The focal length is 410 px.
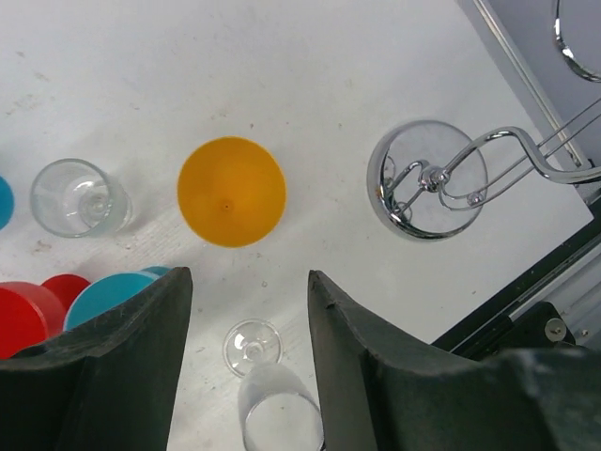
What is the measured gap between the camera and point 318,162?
488 millimetres

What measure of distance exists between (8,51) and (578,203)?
2.347 feet

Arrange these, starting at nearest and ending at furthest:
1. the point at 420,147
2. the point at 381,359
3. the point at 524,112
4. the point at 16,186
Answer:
the point at 381,359
the point at 16,186
the point at 420,147
the point at 524,112

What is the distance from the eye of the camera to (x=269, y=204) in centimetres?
33.8

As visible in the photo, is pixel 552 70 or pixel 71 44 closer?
pixel 71 44

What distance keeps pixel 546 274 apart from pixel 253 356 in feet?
1.270

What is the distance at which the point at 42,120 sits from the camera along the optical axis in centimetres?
42.4

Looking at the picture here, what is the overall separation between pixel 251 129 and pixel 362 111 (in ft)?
0.450

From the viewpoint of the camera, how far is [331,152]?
0.492m

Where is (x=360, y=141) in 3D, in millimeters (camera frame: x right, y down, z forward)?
(70, -101, 500)

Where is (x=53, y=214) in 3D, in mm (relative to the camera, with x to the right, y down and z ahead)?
(-214, -9, 331)

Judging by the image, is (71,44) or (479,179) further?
(479,179)

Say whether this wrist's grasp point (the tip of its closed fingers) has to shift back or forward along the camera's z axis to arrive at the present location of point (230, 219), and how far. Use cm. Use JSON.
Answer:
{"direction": "forward", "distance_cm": 23.8}

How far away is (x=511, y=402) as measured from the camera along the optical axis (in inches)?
1.35

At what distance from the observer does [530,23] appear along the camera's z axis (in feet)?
1.869

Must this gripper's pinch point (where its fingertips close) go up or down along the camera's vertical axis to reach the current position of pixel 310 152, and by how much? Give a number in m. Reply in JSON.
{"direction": "up", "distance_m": 0.105}

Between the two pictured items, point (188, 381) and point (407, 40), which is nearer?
point (188, 381)

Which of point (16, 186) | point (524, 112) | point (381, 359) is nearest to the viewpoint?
point (381, 359)

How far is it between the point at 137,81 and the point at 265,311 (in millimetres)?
301

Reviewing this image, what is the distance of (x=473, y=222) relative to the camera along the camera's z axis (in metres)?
0.528

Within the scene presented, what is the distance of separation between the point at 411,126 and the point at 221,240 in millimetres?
298

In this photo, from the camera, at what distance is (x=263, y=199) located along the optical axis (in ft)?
1.170

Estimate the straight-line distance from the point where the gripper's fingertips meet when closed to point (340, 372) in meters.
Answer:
0.069

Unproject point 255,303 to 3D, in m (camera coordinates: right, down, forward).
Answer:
(-0.052, 0.090, 0.465)

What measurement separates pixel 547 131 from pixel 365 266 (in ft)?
1.021

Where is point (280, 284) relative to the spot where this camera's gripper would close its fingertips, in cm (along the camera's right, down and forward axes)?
(-0.5, 4.9, 32.4)

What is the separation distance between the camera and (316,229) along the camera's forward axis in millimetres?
484
